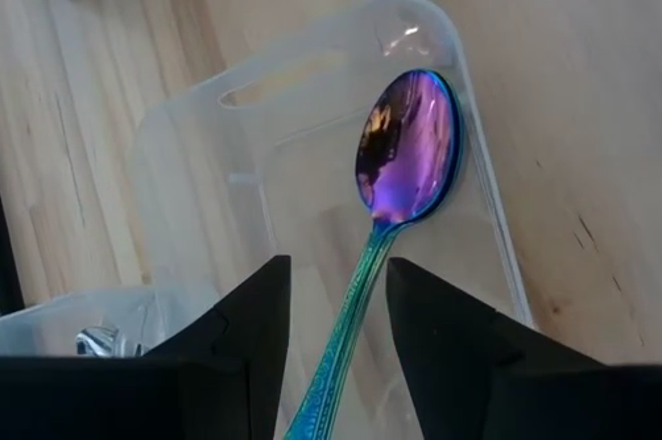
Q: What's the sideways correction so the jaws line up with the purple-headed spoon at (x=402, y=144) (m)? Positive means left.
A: -0.030
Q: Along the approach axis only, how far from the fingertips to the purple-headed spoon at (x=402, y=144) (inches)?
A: 3.3
